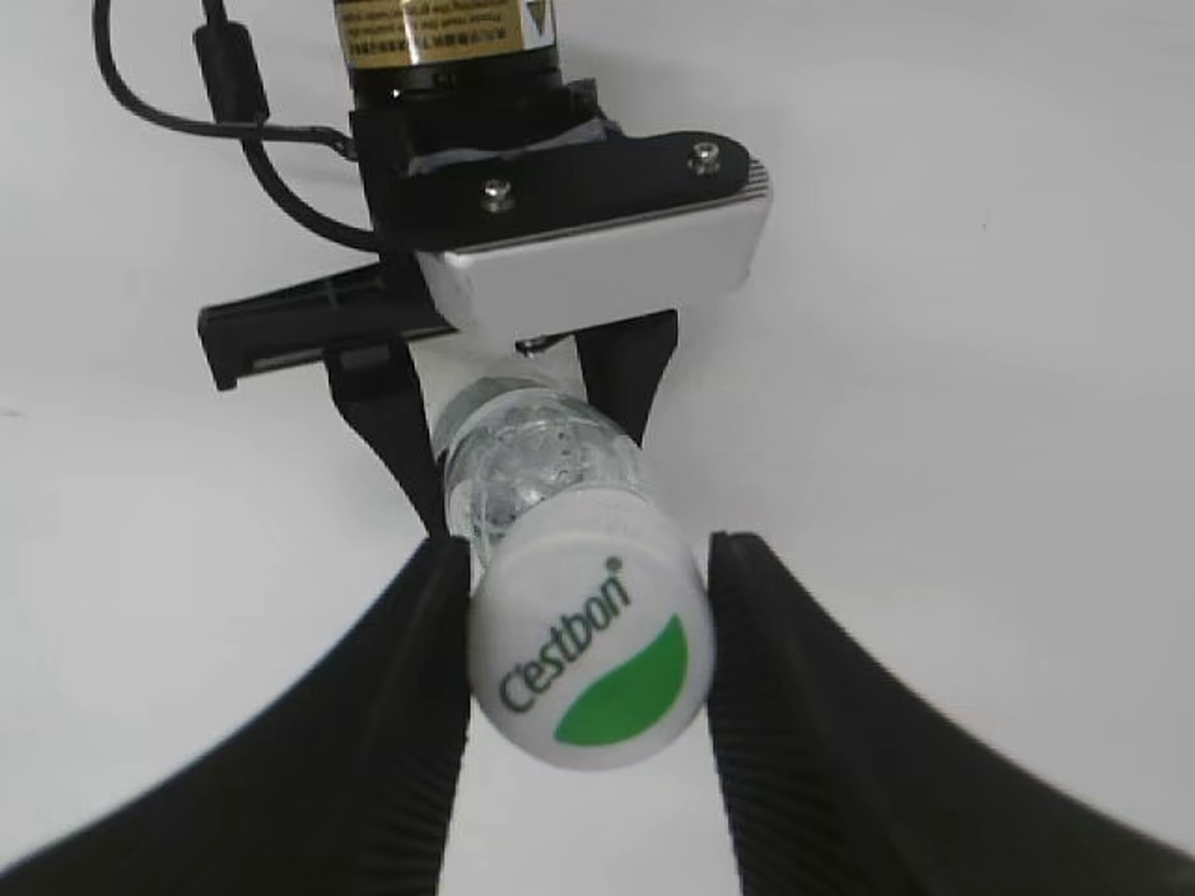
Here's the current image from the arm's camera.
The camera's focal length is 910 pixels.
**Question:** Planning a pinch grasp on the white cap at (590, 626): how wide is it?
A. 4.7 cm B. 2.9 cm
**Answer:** B

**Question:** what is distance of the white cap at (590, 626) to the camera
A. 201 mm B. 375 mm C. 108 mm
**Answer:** C

